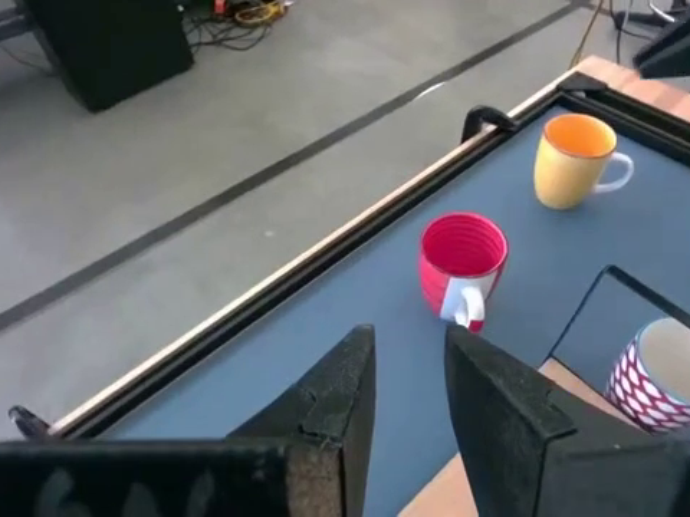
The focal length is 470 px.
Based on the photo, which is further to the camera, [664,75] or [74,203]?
[74,203]

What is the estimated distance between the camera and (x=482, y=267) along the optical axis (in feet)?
1.605

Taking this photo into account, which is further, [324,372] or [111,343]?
[111,343]

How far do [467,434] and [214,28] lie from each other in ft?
10.519

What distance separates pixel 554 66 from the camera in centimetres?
245.2

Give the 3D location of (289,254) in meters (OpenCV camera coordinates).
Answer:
(-0.194, -0.012, 1.670)

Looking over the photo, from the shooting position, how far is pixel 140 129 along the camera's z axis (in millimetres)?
2229

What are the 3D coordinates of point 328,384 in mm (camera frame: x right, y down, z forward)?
(-3, 20, 74)

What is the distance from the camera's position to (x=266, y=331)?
53.4 centimetres

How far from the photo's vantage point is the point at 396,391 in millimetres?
475

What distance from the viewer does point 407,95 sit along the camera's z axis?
2.328m

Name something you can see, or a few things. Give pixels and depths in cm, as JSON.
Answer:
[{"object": "orange mug", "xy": [575, 151], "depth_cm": 57.9}]

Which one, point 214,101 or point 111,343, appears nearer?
point 111,343

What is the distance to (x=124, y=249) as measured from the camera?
1.757 metres

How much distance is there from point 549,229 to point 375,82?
6.659ft

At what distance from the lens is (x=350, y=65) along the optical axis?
8.317 feet

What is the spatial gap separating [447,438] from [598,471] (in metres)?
0.428

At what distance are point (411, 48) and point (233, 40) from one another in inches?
40.65
